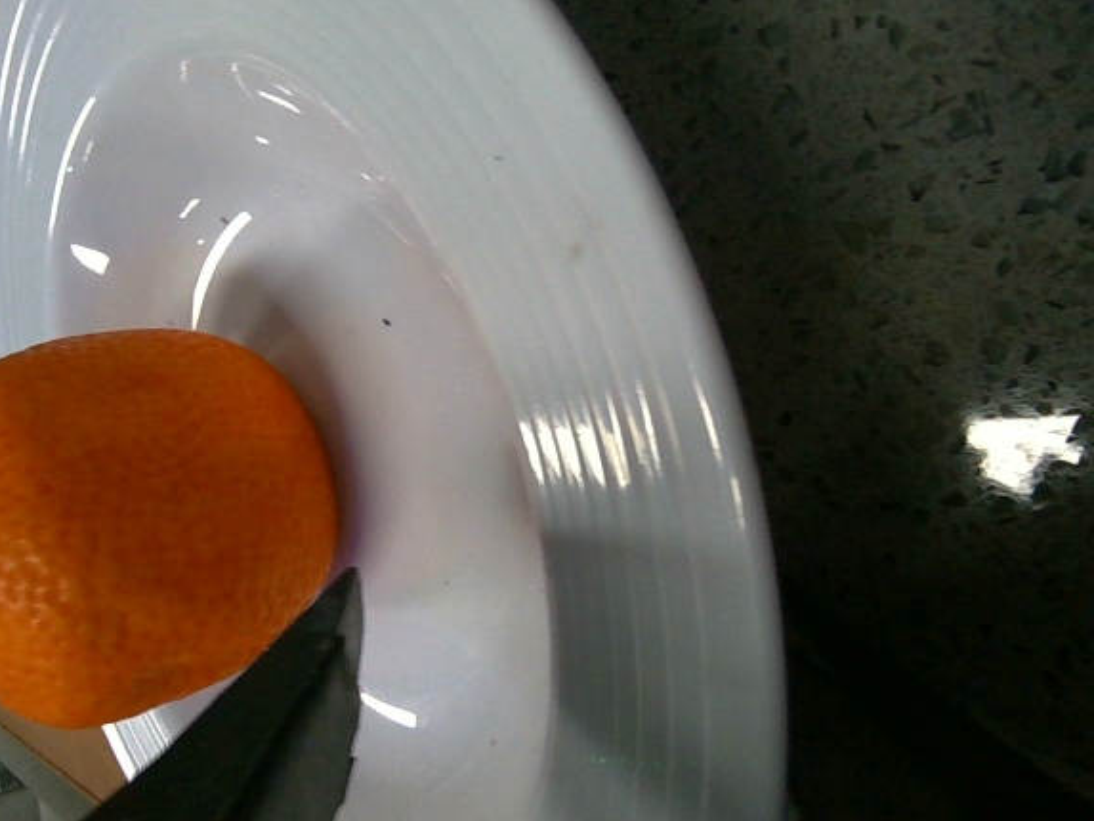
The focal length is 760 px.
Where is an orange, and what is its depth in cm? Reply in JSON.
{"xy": [121, 491], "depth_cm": 11.5}
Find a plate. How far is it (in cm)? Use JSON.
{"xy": [566, 695], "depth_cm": 8.5}
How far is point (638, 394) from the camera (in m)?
0.067
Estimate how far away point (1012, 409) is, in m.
0.075
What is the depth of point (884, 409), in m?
0.083
